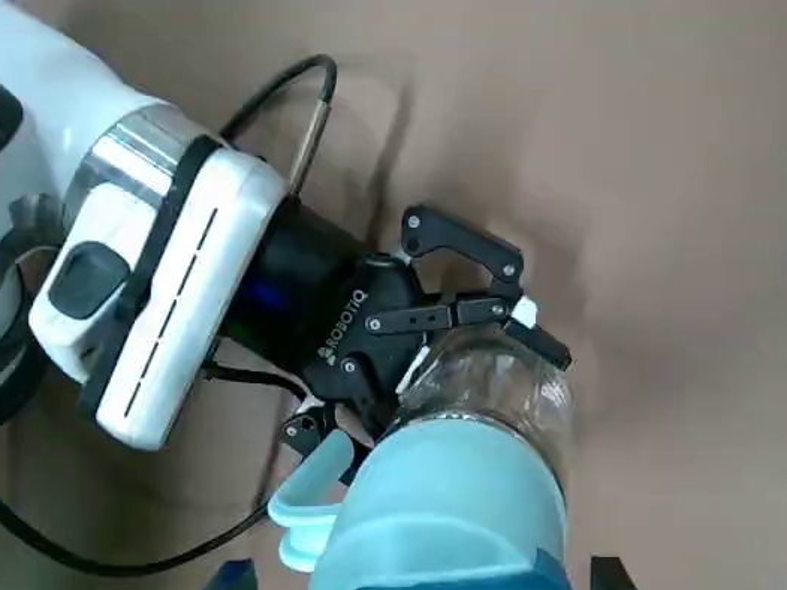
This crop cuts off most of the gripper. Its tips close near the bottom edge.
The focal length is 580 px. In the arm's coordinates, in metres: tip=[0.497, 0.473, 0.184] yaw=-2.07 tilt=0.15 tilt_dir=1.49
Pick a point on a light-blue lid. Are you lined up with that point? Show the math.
Light-blue lid: pixel (436, 577)
Going straight down, the gripper lands at: (428, 564)
Offset right in the picture ≈ 0.008 m
Offset up in the picture ≈ 0.012 m, after correcting for the viewing angle (in raw pixels, the point is below the landing spot)
Picture right, in the arm's axes = (cos(yaw), sin(yaw)) = (cos(-2.07), sin(-2.07)) = (-0.479, -0.878)
Picture up, in the arm's axes = (-sin(yaw), cos(yaw)) = (0.878, -0.479)
Move = offset right × picture right + offset up × picture up = 0.008 × (-0.479, -0.878) + 0.012 × (0.878, -0.479) = (0.007, -0.013) m
Target = tip + move = (0.497, 0.473) + (0.007, -0.013) = (0.504, 0.460) m
Length of the move = √(0.007² + (-0.013)²) = 0.015 m
Lined up (within 0.02 m)? 0.015 < 0.02, so yes
